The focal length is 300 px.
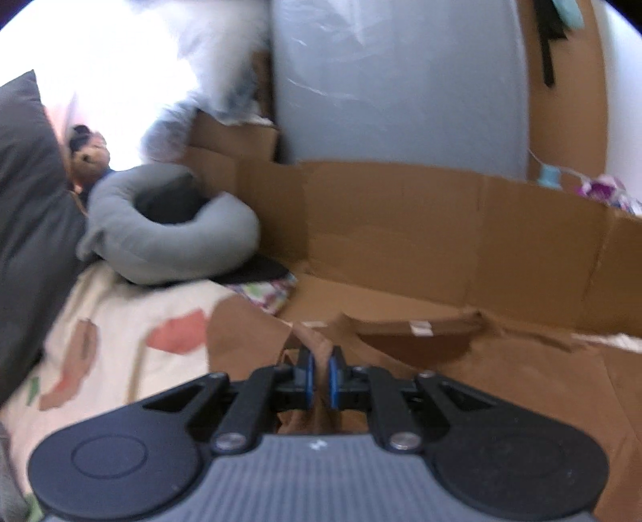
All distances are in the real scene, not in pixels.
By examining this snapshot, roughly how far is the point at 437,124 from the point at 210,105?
37.0 centimetres

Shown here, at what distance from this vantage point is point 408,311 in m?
0.45

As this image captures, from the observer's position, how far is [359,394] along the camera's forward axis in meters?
0.10

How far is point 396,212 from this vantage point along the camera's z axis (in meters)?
0.44

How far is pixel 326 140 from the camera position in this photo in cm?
46.1

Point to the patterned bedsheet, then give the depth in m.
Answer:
(132, 321), 0.306 m

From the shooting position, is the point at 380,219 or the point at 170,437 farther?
the point at 380,219

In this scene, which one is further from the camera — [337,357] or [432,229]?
[432,229]

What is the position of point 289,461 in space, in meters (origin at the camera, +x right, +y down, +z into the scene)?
(-0.006, 0.037, 0.052)

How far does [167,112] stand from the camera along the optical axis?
0.42 metres

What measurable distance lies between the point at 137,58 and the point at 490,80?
0.64 m

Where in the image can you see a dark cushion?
(27,208)

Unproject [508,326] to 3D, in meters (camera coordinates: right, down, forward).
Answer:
(0.261, 0.062, 0.340)

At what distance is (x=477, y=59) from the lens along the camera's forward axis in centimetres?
30.2

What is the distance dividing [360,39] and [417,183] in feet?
0.86

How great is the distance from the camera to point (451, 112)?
0.36m

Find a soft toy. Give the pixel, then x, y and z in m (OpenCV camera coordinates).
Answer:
(90, 157), at (-0.408, -0.223, 0.385)

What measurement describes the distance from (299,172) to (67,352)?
453mm

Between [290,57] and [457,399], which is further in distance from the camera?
[290,57]

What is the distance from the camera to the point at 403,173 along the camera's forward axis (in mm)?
408
